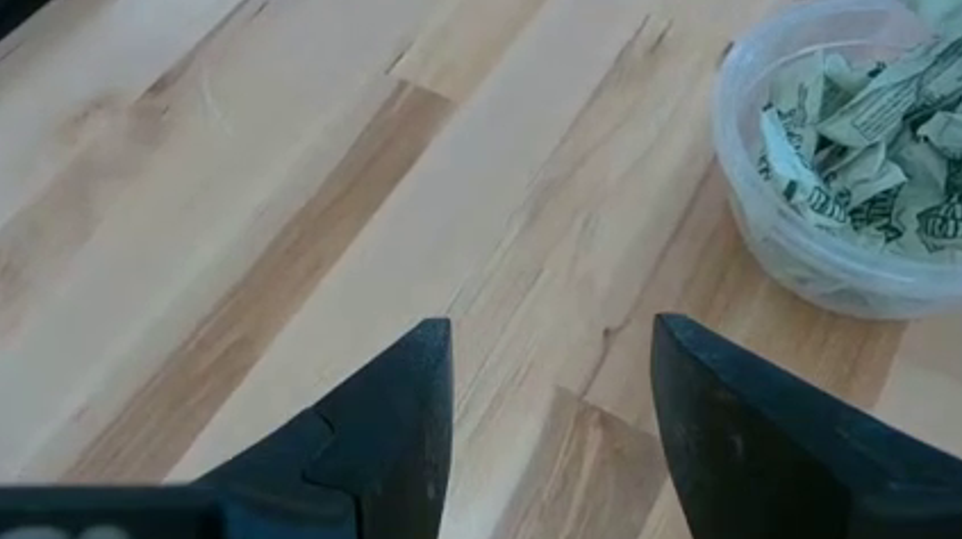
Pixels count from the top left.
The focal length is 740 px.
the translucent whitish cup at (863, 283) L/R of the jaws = Right.
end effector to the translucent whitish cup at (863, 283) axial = 7.4 centimeters.
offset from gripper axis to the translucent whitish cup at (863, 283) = Right by 8.4 centimeters / down by 2.3 centimeters.
